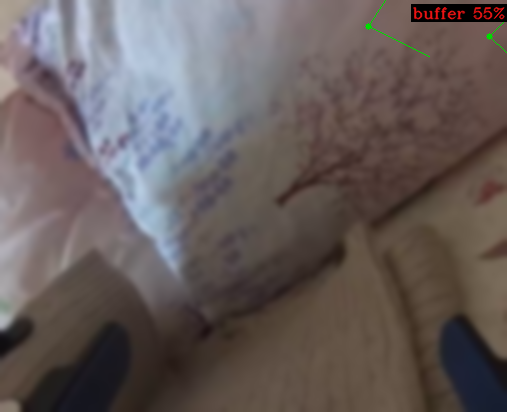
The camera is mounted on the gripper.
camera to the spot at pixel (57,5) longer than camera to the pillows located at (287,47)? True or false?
true

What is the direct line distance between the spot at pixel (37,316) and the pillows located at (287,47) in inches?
9.6

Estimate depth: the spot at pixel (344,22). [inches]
7.9

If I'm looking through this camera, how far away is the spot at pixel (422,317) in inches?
6.2

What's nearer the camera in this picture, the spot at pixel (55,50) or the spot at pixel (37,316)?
spot at pixel (37,316)

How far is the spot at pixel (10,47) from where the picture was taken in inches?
15.2

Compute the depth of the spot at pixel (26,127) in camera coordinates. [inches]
14.3

